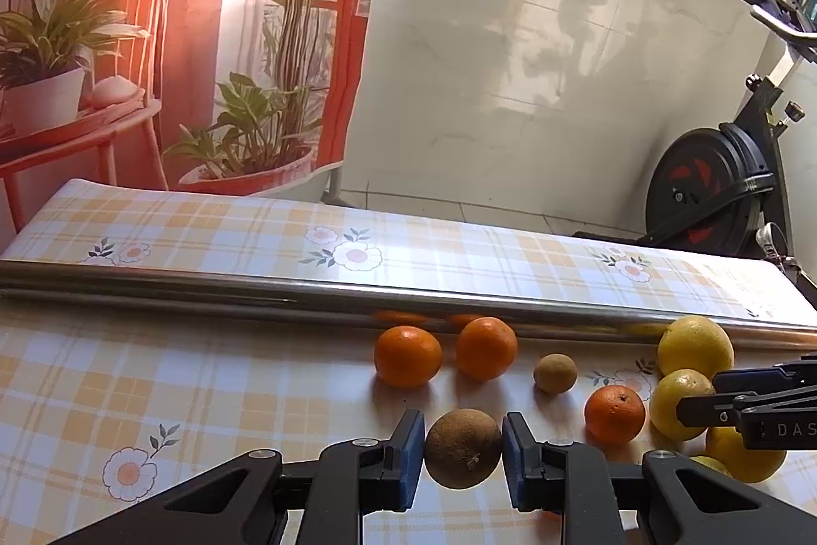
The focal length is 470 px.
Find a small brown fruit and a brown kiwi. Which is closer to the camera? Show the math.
Small brown fruit: at (554, 372), depth ≈ 28.7 cm
Brown kiwi: at (463, 445), depth ≈ 13.8 cm
Compare the depths: 13.8 < 28.7
Answer: brown kiwi
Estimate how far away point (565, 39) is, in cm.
118.0
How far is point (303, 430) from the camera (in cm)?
23.3
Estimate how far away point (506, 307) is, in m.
0.308
